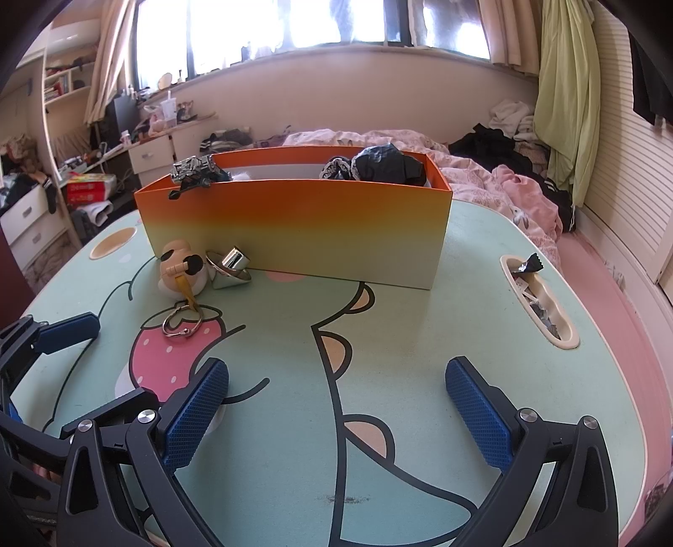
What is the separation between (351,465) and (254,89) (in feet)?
4.63

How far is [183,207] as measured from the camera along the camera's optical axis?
0.15 meters

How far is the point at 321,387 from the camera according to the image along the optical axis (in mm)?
111

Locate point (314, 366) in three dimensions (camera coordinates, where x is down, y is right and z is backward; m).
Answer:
(0.037, -0.010, -0.119)

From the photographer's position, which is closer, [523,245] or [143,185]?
[523,245]

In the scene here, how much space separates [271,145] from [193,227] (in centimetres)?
113.8

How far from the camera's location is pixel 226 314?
5.73 inches

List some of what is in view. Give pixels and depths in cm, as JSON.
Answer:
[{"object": "orange box", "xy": [295, 227], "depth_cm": 14.9}, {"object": "table", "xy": [421, 337], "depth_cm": 13.1}]

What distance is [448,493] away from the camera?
2.73 inches

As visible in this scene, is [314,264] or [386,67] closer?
[314,264]

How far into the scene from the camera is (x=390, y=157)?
0.556 ft

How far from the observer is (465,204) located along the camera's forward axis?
27.4 cm

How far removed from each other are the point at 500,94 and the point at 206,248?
133.7 centimetres

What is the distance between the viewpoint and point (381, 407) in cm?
10.2

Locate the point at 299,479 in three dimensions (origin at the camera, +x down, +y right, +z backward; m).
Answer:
(0.072, -0.014, -0.079)

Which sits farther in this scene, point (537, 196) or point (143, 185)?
point (143, 185)

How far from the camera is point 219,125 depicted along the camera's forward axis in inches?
43.08

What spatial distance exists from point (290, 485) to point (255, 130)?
140.7 centimetres
